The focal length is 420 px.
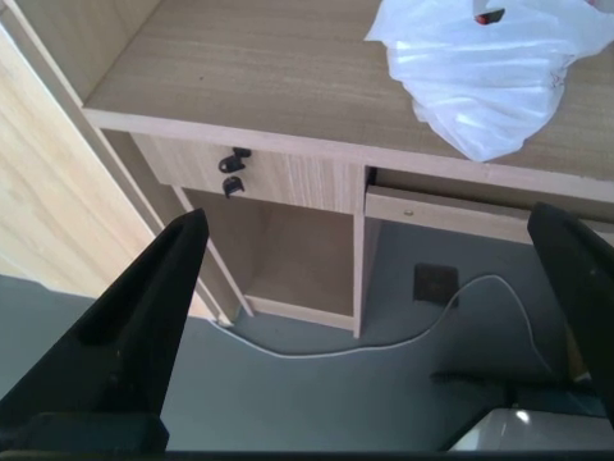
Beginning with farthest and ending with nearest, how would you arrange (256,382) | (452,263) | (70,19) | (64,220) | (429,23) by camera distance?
(452,263), (256,382), (64,220), (70,19), (429,23)

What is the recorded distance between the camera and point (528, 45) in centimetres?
35.2

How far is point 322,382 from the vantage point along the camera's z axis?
1.012 m

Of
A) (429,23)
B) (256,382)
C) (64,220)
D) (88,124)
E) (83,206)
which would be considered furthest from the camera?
(256,382)

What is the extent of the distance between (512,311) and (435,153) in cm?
81.5

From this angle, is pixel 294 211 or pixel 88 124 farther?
pixel 294 211

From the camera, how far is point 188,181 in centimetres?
59.3

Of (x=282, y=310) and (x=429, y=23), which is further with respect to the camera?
(x=282, y=310)

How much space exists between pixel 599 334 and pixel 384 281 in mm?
1057

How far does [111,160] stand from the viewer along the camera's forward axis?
56.7 centimetres

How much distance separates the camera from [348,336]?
1.064 metres

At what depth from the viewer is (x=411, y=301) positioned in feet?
3.591

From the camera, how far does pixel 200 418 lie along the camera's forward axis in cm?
99.4

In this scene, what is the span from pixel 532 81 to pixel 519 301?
2.821ft

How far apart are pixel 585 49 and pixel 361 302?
0.615 m

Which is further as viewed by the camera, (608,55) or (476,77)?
(608,55)

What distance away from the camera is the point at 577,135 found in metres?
0.417

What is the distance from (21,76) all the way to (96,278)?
1.938 ft

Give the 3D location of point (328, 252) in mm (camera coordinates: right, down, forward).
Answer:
(56, 58, 1050)

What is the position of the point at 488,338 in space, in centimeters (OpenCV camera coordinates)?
(46.4, 27.7, 102.7)

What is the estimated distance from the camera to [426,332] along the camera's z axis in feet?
3.444

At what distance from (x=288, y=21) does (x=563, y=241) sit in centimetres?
53.7

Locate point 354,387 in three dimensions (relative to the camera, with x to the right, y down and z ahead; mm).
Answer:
(119, 384, 998)
